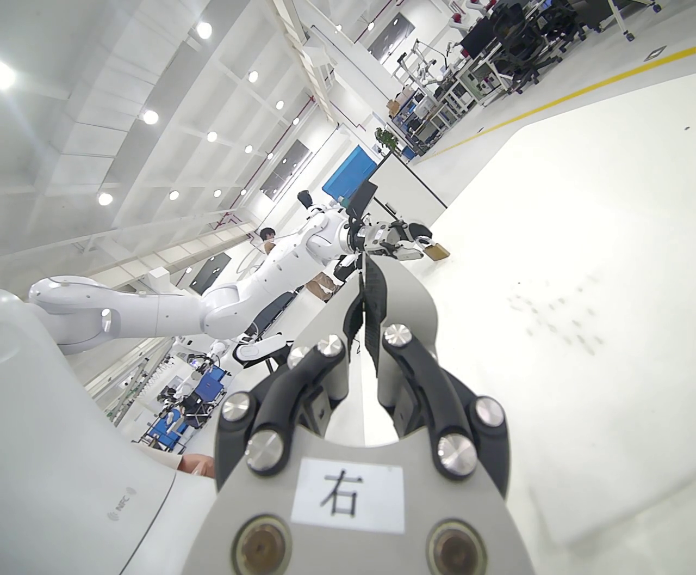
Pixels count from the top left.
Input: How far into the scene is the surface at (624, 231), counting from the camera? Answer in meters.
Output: ~0.214 meters
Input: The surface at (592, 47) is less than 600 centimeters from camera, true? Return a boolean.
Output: True
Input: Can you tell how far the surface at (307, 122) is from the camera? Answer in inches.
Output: ~226.3 inches
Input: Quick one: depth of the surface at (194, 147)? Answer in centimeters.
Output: ~413.1 centimeters
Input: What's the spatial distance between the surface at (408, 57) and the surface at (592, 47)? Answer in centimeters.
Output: ~393.8 centimeters
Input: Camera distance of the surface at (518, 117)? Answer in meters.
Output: ~3.003 meters
